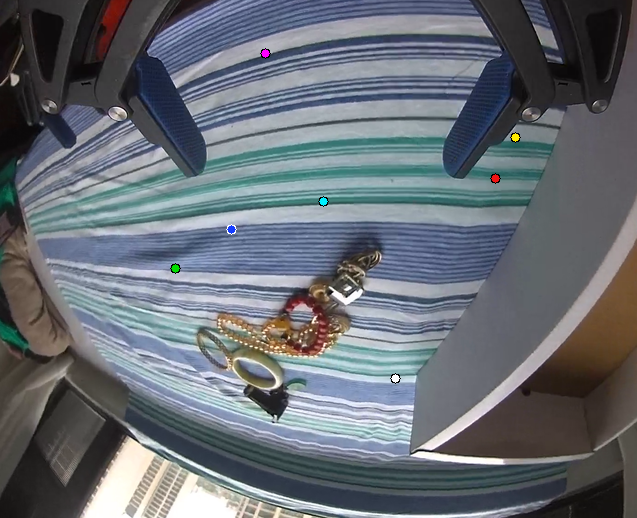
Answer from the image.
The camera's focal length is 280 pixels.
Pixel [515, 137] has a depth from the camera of fourteen centimetres.
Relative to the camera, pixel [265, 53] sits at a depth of sixteen centimetres.
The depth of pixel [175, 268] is thirty centimetres.
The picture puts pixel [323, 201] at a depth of twenty-one centimetres.
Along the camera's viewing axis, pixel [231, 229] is twenty-five centimetres out.
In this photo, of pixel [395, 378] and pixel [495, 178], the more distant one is pixel [395, 378].
